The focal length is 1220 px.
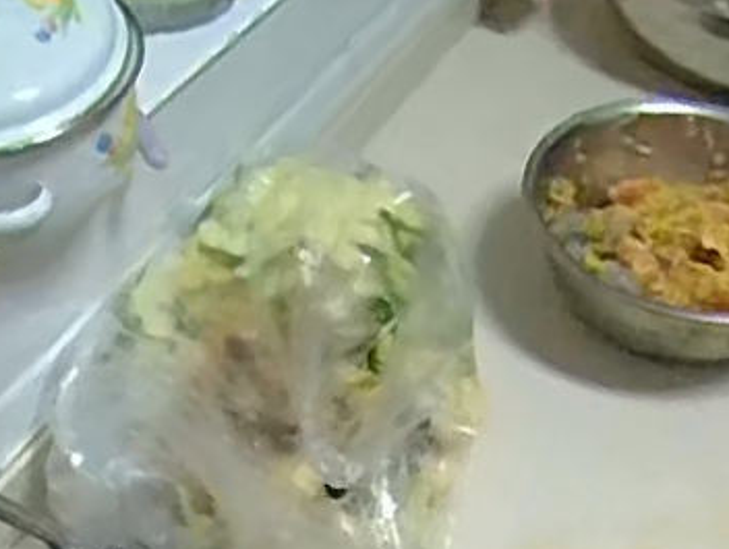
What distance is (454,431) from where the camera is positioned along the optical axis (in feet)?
2.282

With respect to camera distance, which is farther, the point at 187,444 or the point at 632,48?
the point at 632,48

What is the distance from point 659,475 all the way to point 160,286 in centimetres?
31.5

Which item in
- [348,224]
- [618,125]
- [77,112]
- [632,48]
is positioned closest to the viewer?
[77,112]

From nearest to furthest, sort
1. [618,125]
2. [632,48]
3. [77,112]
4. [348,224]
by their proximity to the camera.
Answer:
[77,112], [348,224], [618,125], [632,48]

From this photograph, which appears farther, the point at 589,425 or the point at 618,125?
the point at 618,125

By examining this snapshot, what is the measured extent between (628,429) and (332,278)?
21.0cm

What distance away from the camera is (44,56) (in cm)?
56.0

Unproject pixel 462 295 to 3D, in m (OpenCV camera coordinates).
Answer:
(0.060, 0.013, 0.745)

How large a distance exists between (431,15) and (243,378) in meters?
0.600

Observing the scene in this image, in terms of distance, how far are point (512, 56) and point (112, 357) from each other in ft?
2.083

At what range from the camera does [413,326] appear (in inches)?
29.59

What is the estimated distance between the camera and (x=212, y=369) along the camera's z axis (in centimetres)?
63.2

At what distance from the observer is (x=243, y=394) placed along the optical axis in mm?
628

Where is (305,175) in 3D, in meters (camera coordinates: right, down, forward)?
(-0.036, -0.061, 0.749)

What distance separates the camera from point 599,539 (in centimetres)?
68.5

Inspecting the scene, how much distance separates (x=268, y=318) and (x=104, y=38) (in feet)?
0.578

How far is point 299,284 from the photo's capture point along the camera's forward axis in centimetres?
67.7

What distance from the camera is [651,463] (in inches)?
28.67

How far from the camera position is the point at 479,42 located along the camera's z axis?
3.812 ft

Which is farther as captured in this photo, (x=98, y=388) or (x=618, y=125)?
(x=618, y=125)

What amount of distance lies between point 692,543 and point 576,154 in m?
0.301

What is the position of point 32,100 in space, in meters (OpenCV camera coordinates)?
(-0.149, -0.078, 0.553)
